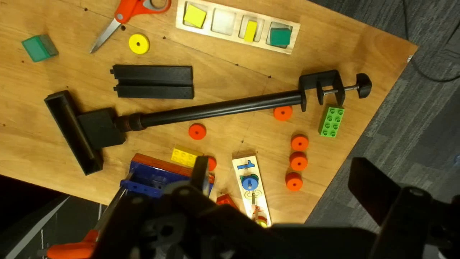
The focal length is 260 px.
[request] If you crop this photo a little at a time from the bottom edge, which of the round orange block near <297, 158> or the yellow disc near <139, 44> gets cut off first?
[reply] the round orange block
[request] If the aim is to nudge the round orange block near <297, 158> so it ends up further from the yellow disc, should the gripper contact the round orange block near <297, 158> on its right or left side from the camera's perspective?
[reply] left
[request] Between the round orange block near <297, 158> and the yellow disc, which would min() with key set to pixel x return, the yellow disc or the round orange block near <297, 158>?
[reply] the yellow disc
